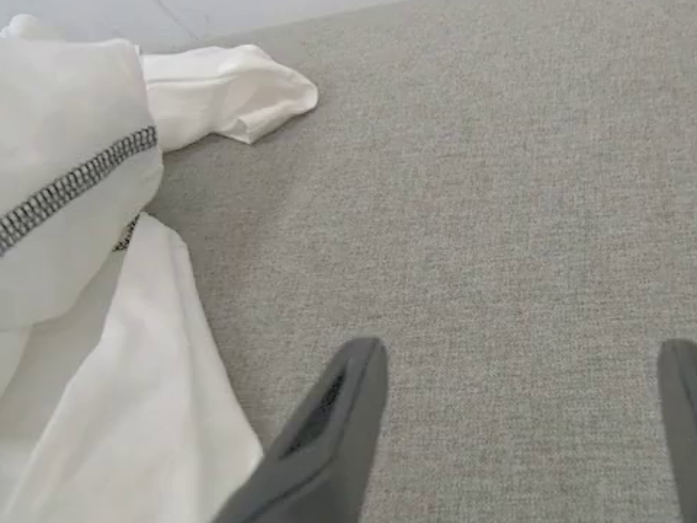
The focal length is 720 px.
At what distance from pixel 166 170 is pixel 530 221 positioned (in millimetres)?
189

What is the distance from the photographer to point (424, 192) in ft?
0.91

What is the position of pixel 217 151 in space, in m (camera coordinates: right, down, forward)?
(-0.059, -0.051, 0.359)

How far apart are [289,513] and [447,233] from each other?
18.4 cm

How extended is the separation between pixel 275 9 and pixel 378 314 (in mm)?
471

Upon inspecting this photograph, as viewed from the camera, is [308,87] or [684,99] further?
[308,87]

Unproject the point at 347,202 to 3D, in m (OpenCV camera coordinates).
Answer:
(0.000, -0.023, 0.291)

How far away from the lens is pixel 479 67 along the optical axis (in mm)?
333

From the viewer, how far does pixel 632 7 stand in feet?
1.08

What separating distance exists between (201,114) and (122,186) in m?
0.10

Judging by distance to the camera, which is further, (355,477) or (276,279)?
(276,279)

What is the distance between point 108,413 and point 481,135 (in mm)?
168

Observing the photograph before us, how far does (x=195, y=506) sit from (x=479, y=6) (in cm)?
30.7

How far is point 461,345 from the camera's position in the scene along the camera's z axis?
222 millimetres

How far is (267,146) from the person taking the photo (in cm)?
34.6

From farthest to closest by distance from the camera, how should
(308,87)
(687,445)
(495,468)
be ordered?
(308,87), (495,468), (687,445)

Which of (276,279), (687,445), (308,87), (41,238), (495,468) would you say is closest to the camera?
(687,445)

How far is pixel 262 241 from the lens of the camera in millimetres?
293

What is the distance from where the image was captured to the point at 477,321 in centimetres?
22.5

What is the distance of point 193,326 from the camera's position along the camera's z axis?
0.844ft

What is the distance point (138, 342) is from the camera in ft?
0.78

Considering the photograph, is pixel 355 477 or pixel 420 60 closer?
pixel 355 477

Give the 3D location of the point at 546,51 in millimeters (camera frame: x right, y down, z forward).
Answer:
(91, -98, 325)
